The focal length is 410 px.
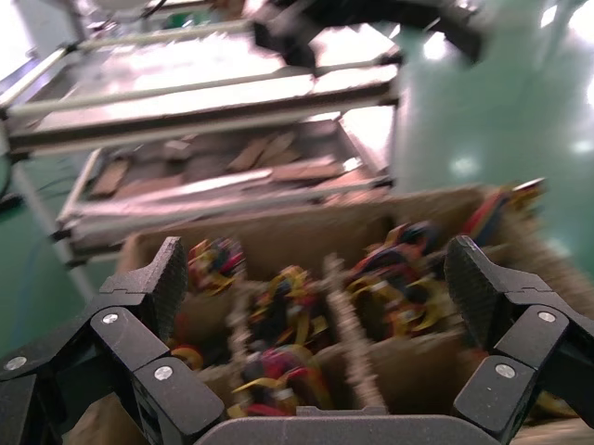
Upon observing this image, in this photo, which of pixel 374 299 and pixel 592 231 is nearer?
pixel 374 299

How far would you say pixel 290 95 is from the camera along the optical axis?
1136 millimetres

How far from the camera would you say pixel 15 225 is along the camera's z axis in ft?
7.39

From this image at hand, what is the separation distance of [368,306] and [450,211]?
17.1 cm

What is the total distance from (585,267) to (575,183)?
65.3cm

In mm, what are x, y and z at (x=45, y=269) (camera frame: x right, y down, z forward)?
(-1235, 229, 1936)

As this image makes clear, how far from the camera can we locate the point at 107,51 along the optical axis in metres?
1.60

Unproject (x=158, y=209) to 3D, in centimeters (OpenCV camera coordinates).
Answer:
(-47.0, -4.2, 135.6)

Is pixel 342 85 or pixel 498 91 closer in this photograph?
pixel 342 85

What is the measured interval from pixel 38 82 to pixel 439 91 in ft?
9.06

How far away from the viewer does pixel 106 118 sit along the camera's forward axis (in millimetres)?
1074

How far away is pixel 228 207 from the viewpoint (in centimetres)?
136.3

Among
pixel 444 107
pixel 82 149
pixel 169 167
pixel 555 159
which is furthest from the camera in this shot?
pixel 444 107

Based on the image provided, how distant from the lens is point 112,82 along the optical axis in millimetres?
1334

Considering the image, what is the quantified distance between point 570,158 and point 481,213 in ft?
7.59

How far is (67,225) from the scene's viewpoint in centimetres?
123.9

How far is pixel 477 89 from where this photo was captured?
314.4cm

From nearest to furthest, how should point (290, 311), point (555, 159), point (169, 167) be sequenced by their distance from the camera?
point (290, 311) → point (169, 167) → point (555, 159)

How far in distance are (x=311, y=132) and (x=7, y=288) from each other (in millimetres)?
1595

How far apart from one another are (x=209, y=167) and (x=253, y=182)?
0.25 m

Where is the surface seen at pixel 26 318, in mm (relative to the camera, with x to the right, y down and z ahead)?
(-1168, 415, 1700)

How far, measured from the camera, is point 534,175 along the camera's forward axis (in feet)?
7.20

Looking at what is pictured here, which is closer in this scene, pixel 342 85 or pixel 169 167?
pixel 342 85
